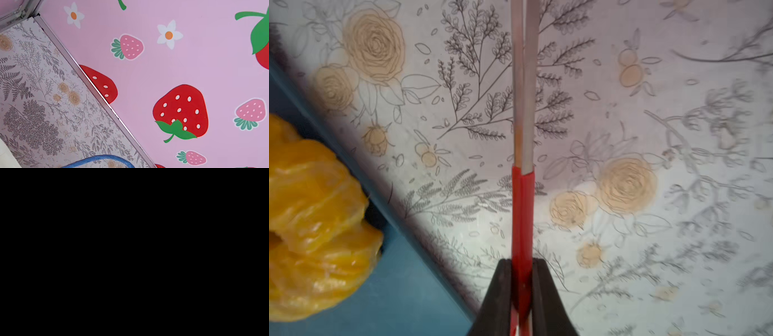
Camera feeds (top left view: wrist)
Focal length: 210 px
**Question:** Which is closer to where the photo was taken from, pixel (80, 69) or pixel (35, 125)?
**Answer:** Pixel (35, 125)

**Question:** Say how far pixel (6, 73) is from pixel (116, 37).
**Answer:** About 28.3 cm

**Question:** Looking at this photo, would you say pixel (36, 5) is nearer to the camera than pixel (6, 73)?
**Answer:** No

**Question:** Compute the depth of pixel (116, 37) in camera coordinates.
**Answer:** About 57.7 cm

**Question:** From the camera, how far is pixel (6, 123)?
**Answer:** About 44.2 cm

